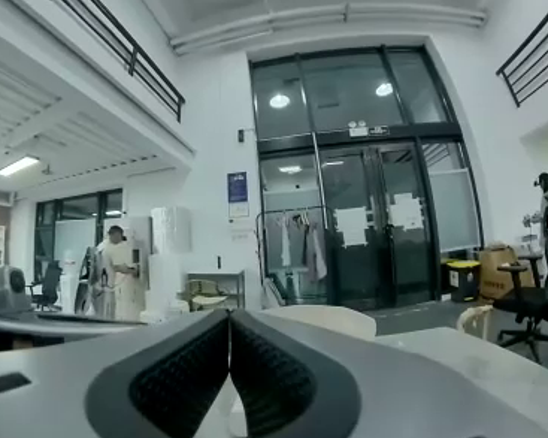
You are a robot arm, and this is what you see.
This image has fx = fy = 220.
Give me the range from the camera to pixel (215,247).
Maybe 3008 millimeters.
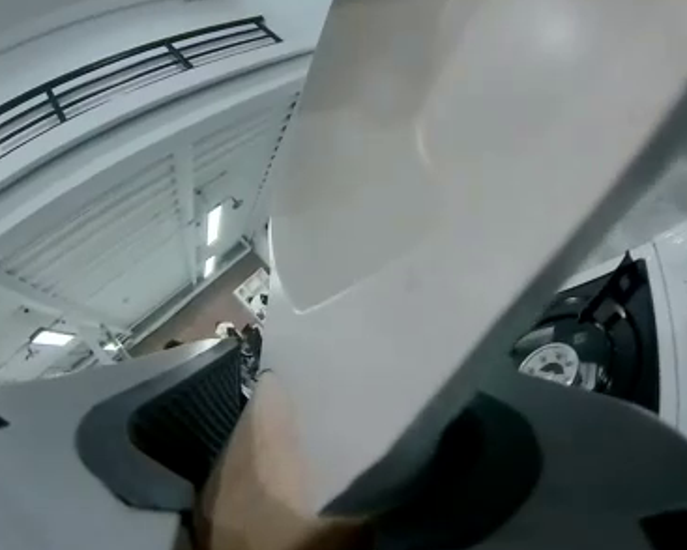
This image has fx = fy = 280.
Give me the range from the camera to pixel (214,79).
Maybe 1700 millimeters.
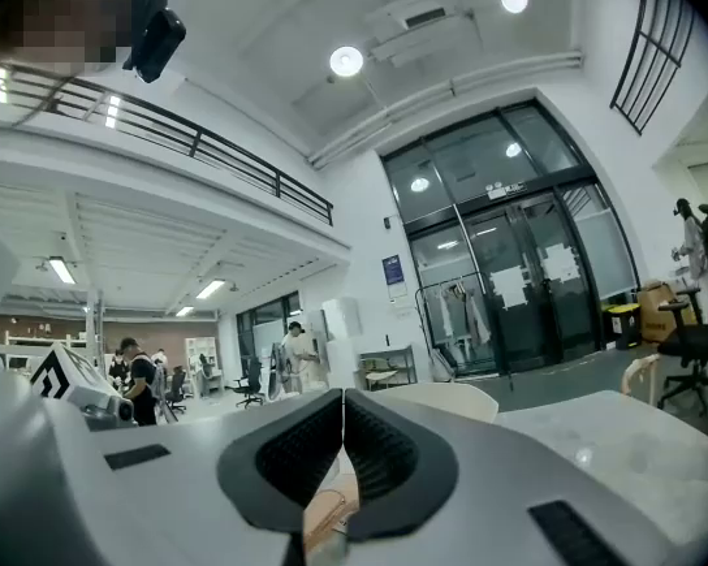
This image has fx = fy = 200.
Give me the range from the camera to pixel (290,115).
Maybe 3214 millimeters.
